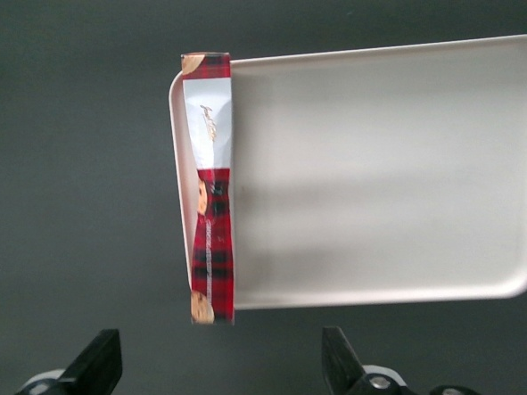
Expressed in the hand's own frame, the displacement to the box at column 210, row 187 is 1.4 cm to the left, 5.7 cm up and 12.6 cm forward.
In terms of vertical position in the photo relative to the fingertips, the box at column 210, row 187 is further up.
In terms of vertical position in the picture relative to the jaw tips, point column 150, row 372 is further down.
